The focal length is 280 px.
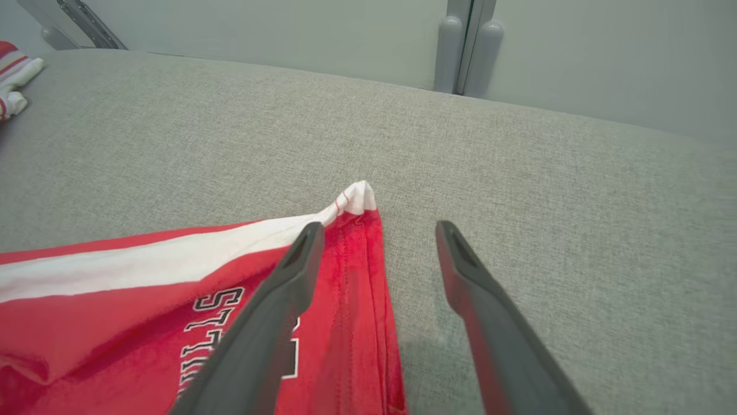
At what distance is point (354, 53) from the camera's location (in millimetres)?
590

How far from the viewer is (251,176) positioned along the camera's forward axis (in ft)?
0.681

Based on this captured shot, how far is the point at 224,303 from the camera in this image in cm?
15.5

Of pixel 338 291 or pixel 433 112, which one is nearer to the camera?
pixel 338 291

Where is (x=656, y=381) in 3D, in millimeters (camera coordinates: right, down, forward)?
(142, 86, 131)

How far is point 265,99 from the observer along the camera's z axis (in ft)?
0.821

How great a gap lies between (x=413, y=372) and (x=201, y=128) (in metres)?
0.241

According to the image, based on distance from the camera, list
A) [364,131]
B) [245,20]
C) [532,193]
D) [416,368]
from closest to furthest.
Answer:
[416,368], [532,193], [364,131], [245,20]

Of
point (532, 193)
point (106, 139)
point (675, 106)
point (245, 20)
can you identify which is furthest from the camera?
point (245, 20)

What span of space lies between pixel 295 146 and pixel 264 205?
2.12 inches

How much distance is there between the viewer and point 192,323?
0.152m

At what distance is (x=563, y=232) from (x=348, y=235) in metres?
0.130

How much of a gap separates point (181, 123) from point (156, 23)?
715 mm

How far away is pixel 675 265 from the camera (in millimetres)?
155

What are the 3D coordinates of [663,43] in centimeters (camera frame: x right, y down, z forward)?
(42.5, -23.4, 38.2)

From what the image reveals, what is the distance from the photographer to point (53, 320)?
0.146m

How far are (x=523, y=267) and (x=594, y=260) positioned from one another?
0.042 meters

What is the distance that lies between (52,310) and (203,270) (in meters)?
0.092

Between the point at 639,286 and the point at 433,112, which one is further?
the point at 433,112

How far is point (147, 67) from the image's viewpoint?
11.72 inches

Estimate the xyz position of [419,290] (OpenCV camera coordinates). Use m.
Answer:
(0.029, 0.047, 0.160)

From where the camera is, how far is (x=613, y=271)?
157mm
